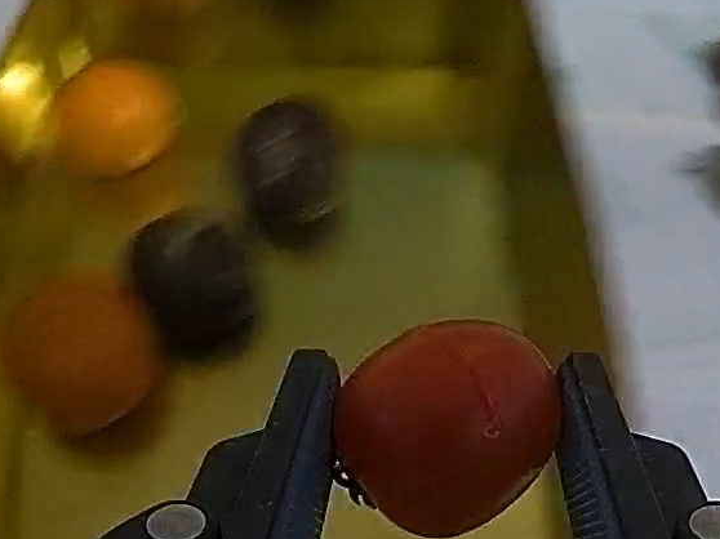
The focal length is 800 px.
If a robot asked for the item further right, in the camera's view, chose wrongly, which did it take, the dark fruit at (191, 268) or the red tomato at (449, 419)?
the dark fruit
If a tape measure were stretched from the dark fruit at (191, 268) to the red tomato at (449, 419), which way would it unroll in the image, right or left?
right
In a re-render with exponential distance fog, which would show weaker contrast, the red tomato at (449, 419) or the dark fruit at (191, 268)?
the dark fruit
